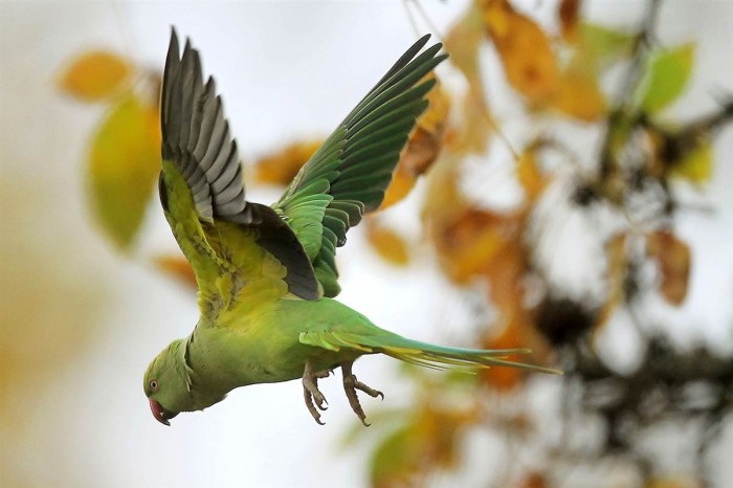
Query: Tell me how far into the scene the spot at pixel x=335, y=359 sits, measured from the camera. Answer in centimetres.
Result: 107.1 cm
Query: please estimate depth for the green leaf near x=124, y=168
Answer in centimetres.
Result: 116.2 cm
Query: how far the green leaf near x=124, y=168 from the spot at pixel x=330, y=217
Answer in centimetres.
Result: 15.6 cm
Query: What's the camera depth reading for the spot at pixel x=330, y=217? Answer in centimetres.
Result: 118.5 cm
Query: Distance between the spot at pixel x=260, y=348 and the spot at pixel x=126, y=199 please
Answer in centimetres.
Result: 17.3 cm
Query: Compute the depth of the spot at pixel x=126, y=199 in camera coordinates. Answer in centimetres.
Result: 116.4 cm
Query: From where this photo was taken, how far away is the spot at pixel x=260, y=348? Answer in centimetres.
Result: 107.2 cm
